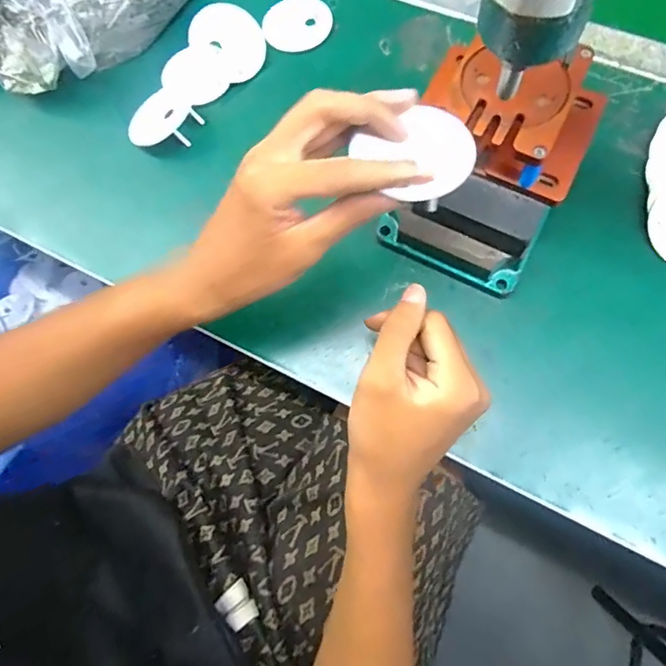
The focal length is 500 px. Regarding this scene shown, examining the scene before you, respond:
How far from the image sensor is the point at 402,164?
0.780 ft

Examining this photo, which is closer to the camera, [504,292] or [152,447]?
[504,292]

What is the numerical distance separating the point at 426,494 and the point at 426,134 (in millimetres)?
293

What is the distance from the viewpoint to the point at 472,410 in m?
0.28

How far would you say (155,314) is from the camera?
309 mm

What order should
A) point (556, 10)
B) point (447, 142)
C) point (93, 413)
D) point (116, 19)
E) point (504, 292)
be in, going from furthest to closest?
point (93, 413) > point (116, 19) > point (504, 292) > point (447, 142) > point (556, 10)

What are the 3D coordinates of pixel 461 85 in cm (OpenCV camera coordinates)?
(7.9, -15.1, 28.0)

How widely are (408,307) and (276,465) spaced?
0.27m

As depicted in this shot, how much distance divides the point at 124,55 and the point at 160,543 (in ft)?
1.35

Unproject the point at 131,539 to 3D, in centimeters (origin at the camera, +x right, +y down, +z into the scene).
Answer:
(-14.2, 14.3, 40.0)

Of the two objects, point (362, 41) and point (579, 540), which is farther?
point (579, 540)

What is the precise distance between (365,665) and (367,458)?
0.434 feet

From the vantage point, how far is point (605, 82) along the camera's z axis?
1.245ft

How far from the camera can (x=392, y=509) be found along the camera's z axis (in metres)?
0.31

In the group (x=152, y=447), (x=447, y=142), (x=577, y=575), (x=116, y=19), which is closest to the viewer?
(x=447, y=142)

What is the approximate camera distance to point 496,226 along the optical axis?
0.31 metres

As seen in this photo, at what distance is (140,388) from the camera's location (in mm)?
682

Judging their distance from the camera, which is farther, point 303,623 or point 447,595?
point 447,595

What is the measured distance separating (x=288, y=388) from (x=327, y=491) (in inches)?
4.93

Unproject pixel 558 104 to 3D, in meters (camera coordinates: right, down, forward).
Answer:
(0.134, -0.135, 0.270)

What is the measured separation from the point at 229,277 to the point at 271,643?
0.29m

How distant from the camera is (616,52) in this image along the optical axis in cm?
38.1

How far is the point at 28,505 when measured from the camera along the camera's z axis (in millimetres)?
361
